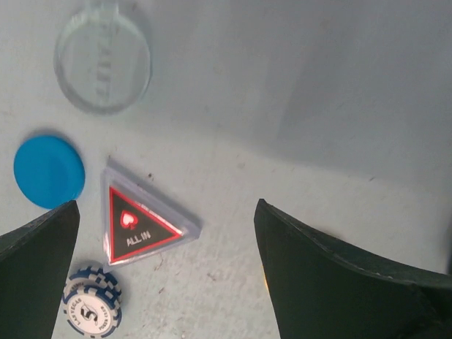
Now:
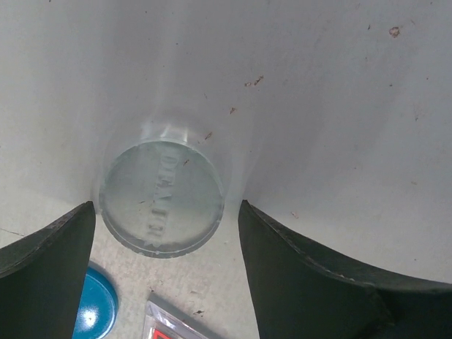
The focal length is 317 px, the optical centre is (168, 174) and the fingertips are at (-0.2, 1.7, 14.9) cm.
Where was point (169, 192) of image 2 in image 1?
[109, 60]
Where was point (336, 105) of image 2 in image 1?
out of view
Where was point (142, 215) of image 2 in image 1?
[91, 83]
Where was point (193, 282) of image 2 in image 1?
[141, 146]
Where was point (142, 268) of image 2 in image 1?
[99, 135]
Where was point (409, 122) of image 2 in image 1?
out of view
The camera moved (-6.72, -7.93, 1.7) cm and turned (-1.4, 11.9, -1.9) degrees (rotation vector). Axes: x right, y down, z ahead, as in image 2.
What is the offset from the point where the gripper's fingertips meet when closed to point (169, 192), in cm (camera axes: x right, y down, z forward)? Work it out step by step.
Match in image 1: (109, 60)
Lens distortion: small
Corrected for the turn = (109, 60) rotated by (1.4, -11.9, 1.9) degrees = (40, 40)
Disparity in y = 40 - 192 = -152 px
Pixels from centre = 40 - 174 = -134 px
Depth = (focal length × move down - pixels from centre × move ahead) / disparity = (317 × (-7.93) - (-134) × 1.7) / (-152) = (-2513.81 - (-227.8)) / (-152) = -2286.01 / (-152) = 15.0 cm
Right of the camera = (x - centre x) × depth / focal length = (169 - 168) × 15.0 / 317 = 0.0 cm
Down from the camera = (y - centre y) × depth / focal length = (192 - 174) × 15.0 / 317 = 0.9 cm
From the fingertips = (right, down, depth) - fingertips = (0.0, 0.9, 15.0) - (-0.2, 1.7, 14.9) = (0.2, -0.8, 0.1) cm
If I closed now, would that point be between the fingertips? maybe
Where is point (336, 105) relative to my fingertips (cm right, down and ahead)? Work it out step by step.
Match in image 1: out of view, so can't triangulate
Depth by eye ≈ 13.4 cm
Right of the camera = (x - centre x) × depth / focal length = (336 - 168) × 13.4 / 317 = 7.1 cm
Down from the camera = (y - centre y) × depth / focal length = (105 - 174) × 13.4 / 317 = -2.9 cm
From the fingertips = (right, down, depth) - fingertips = (7.1, -2.9, 13.4) - (-0.2, 1.7, 14.9) = (7.3, -4.6, -1.5) cm
If I closed now, would that point be between the fingertips? no
